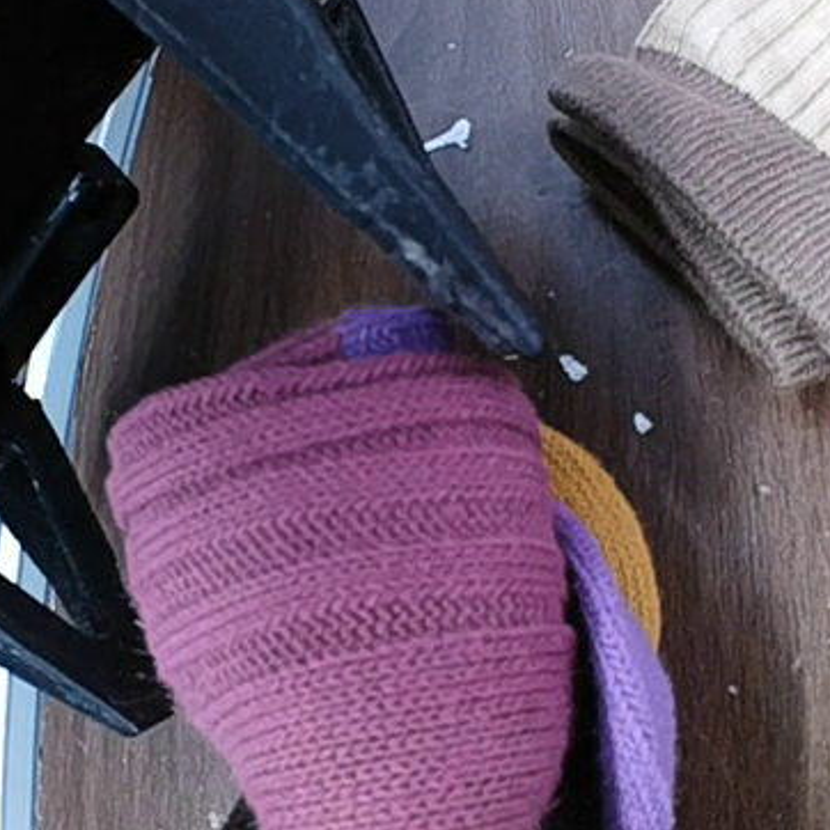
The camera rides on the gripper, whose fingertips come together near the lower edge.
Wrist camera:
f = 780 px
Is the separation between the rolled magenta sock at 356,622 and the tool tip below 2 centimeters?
no
